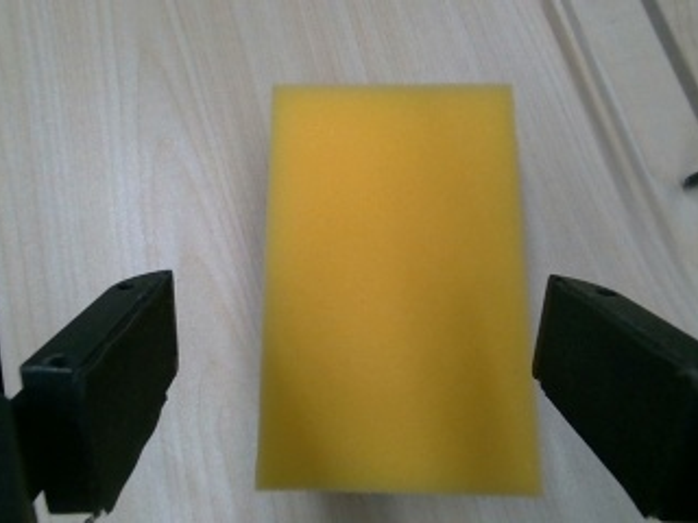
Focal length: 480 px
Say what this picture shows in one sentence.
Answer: A yellow rectangular block that looks like foam or sponge lies on a pale wood-grain surface between two black gripper fingers.
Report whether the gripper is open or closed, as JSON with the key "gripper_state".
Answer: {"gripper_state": "open"}
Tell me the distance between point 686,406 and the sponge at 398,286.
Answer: Somewhere around 2.7 inches.
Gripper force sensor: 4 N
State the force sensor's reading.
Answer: 4 N
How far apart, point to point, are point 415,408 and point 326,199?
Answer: roughly 2.3 inches
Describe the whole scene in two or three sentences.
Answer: A plain yellow, sponge-like rectangular block rests on a light wood-grain surface. A black gripper finger is visible on each side of it, near the lower part of the view. Lines or grooves run diagonally across the upper right, where a small dark object is partly visible at the edge.
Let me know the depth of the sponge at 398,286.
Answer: About 4.9 inches from the camera.
